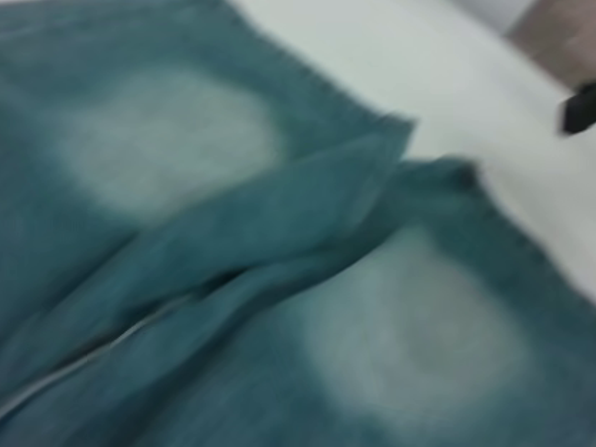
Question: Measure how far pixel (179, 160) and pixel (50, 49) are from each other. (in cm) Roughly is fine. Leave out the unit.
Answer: 9

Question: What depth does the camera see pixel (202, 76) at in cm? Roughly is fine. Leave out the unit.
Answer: 49

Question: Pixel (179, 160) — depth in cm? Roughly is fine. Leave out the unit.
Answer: 42

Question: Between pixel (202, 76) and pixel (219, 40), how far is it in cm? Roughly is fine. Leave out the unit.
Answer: 5

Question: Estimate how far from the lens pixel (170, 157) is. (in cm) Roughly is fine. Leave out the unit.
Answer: 41

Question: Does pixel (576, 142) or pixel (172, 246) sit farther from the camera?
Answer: pixel (576, 142)

